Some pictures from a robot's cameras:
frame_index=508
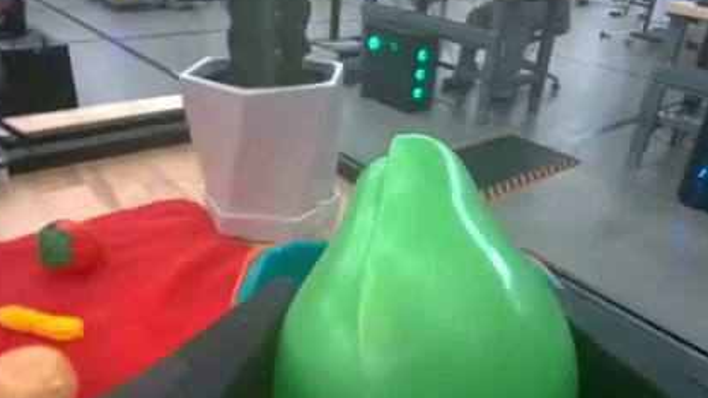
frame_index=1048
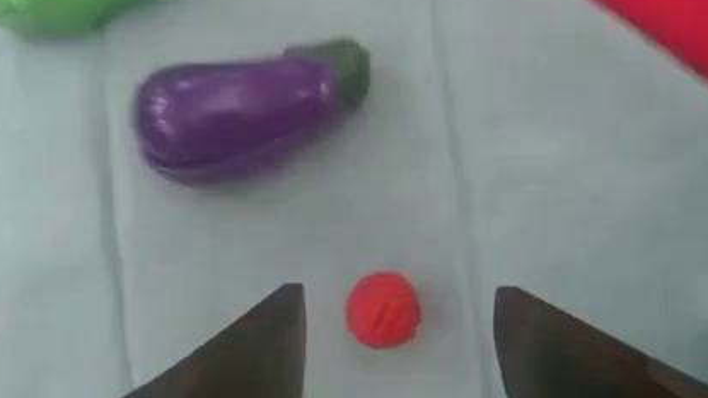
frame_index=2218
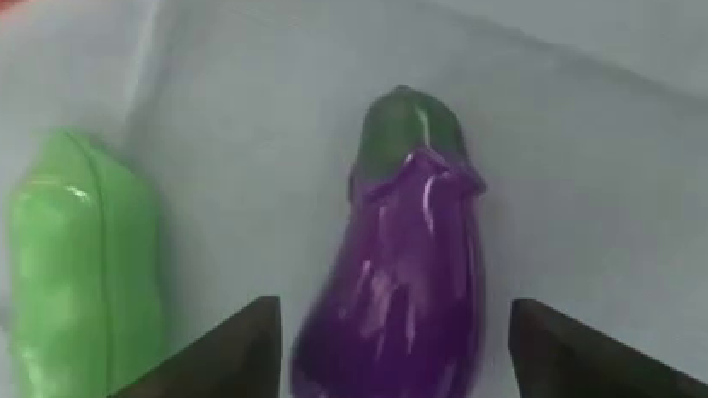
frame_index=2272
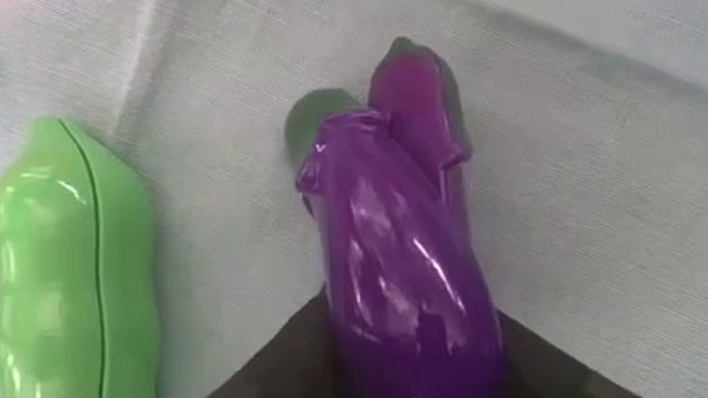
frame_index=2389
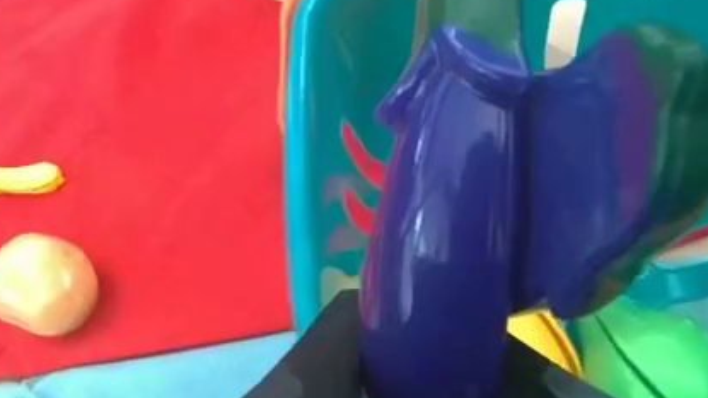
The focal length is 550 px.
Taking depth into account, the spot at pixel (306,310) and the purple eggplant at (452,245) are 9 centimeters apart.
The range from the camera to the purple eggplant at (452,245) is 7 centimeters.
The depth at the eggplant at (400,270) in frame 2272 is 8 centimeters.
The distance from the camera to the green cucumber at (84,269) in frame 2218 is 12 centimeters.
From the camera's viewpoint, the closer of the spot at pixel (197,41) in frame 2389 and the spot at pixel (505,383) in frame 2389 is the spot at pixel (505,383) in frame 2389.
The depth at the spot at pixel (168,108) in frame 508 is 75 centimeters.
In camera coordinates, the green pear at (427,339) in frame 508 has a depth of 7 centimeters.
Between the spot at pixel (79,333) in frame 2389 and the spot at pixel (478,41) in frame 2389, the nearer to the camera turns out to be the spot at pixel (478,41) in frame 2389.
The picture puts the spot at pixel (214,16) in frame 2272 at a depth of 12 centimeters.
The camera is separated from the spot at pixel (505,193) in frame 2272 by 11 centimeters.
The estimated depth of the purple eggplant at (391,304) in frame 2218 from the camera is 10 centimeters.
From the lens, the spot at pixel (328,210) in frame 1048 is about 18 centimeters away.
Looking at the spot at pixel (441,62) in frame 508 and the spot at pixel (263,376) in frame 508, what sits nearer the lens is the spot at pixel (263,376) in frame 508.
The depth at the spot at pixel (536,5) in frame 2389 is 23 centimeters.
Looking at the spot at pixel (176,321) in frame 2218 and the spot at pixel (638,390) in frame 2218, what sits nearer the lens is the spot at pixel (638,390) in frame 2218.
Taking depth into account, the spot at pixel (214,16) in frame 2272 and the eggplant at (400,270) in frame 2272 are 7 centimeters apart.
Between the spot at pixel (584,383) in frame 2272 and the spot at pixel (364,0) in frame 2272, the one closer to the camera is the spot at pixel (584,383) in frame 2272.
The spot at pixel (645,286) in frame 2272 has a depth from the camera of 11 centimeters.
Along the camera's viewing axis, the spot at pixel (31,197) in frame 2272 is 10 centimeters out.
